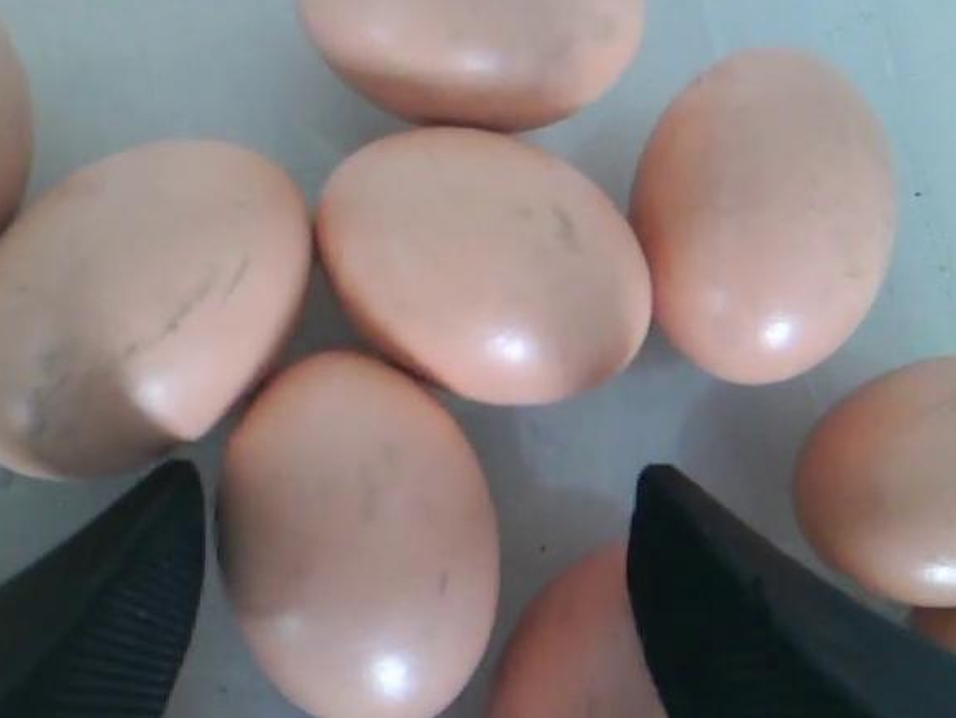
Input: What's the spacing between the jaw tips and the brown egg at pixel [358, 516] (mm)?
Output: 16
